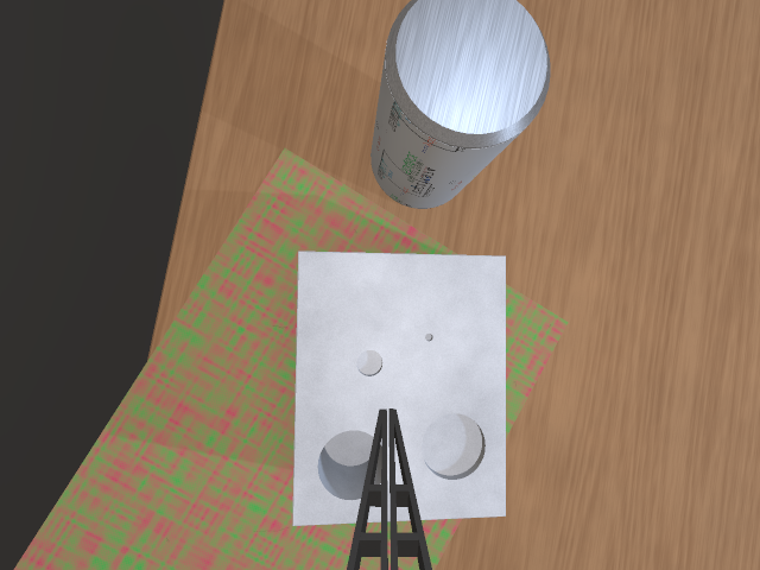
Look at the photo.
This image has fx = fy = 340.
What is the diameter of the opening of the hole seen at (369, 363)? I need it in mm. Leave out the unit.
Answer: 14
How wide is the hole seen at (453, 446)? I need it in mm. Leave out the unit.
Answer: 37
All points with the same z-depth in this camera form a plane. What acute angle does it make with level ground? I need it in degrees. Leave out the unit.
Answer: 5
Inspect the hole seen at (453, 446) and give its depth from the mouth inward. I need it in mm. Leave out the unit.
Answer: 5
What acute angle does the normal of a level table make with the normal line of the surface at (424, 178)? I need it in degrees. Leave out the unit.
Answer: 90
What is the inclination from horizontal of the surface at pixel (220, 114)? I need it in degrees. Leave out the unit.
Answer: 0
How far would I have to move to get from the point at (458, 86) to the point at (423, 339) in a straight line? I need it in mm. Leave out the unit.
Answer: 124
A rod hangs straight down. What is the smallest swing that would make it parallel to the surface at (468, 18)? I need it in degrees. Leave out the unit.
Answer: 90
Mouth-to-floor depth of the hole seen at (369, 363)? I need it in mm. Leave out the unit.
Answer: 4
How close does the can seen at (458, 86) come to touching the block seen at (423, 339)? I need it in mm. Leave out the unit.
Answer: 40
